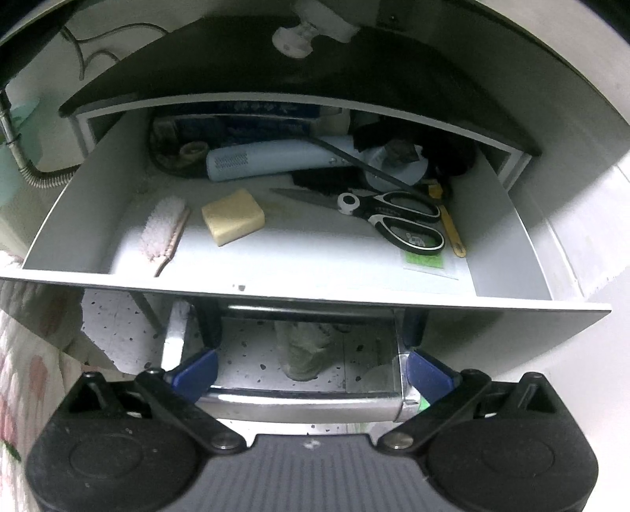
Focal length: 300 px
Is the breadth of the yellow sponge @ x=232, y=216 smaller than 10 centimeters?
Yes.
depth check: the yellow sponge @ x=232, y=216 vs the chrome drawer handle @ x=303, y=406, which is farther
The yellow sponge, by depth.
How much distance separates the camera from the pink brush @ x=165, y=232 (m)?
0.252 meters.
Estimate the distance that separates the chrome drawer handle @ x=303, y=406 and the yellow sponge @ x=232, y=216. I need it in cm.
Estimated: 19.8 centimeters.
